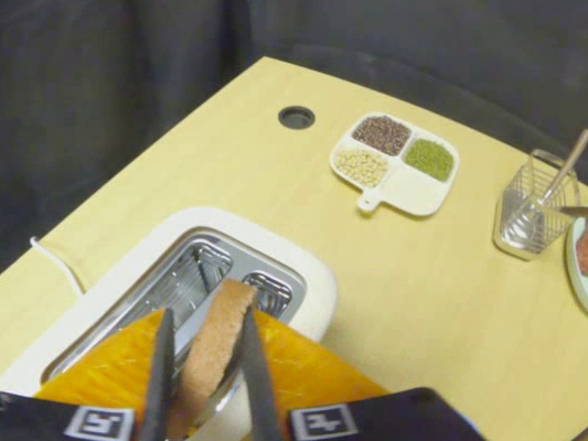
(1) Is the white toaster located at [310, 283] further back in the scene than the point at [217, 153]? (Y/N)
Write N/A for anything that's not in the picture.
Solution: N.
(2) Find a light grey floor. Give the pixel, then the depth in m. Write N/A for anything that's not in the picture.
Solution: N/A
